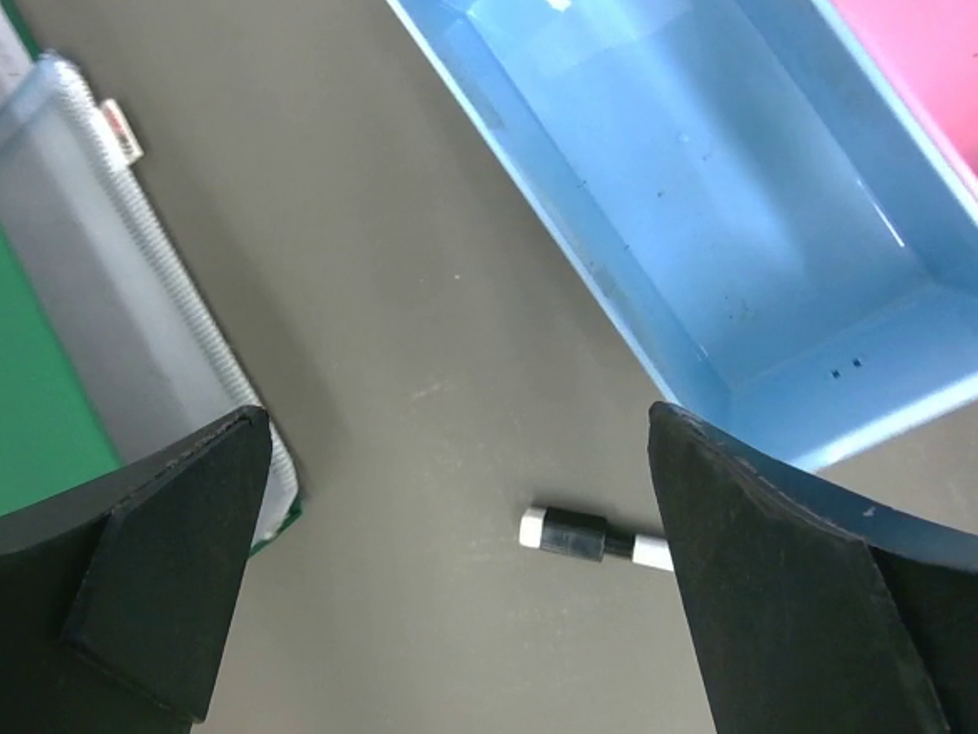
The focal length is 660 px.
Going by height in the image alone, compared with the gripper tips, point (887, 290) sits higher.
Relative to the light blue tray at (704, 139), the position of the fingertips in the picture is lower.
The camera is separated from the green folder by 9.1 inches.
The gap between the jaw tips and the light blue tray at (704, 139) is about 5.1 inches.
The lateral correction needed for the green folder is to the left.
